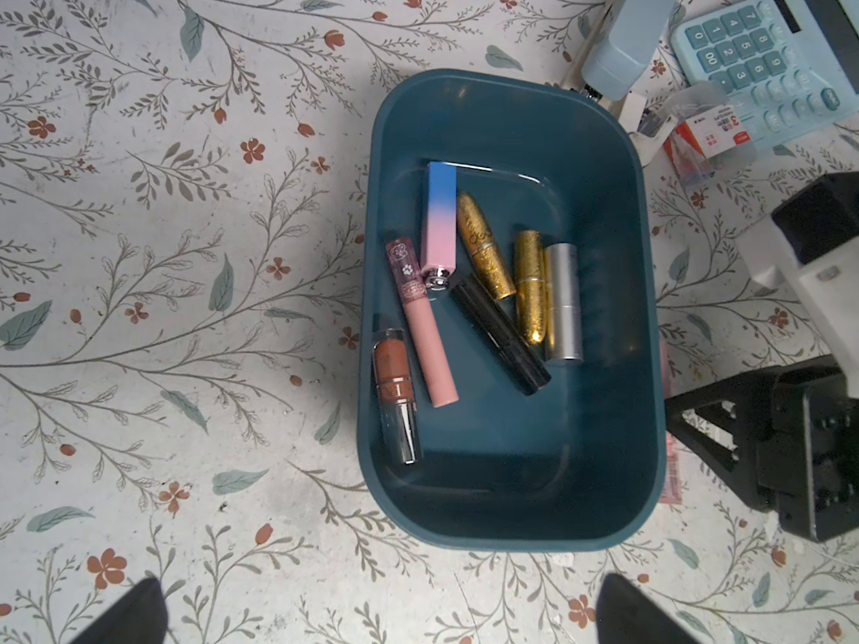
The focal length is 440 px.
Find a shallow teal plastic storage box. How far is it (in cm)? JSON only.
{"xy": [539, 474], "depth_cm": 28.0}
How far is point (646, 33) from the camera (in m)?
0.286
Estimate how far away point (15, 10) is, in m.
0.282
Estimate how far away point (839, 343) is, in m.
0.192
